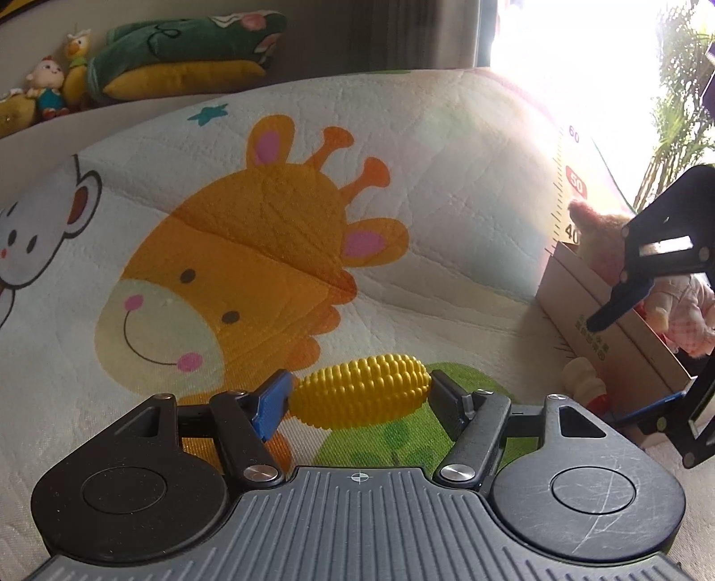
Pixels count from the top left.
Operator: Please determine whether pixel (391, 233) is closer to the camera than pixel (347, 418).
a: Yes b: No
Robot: b
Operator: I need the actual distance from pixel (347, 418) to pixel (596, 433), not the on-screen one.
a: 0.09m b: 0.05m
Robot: a
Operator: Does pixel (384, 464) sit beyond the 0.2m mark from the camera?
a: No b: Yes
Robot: a
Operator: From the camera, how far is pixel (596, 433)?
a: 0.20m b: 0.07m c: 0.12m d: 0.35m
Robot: b
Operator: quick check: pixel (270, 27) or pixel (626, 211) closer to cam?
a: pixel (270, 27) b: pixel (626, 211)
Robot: b
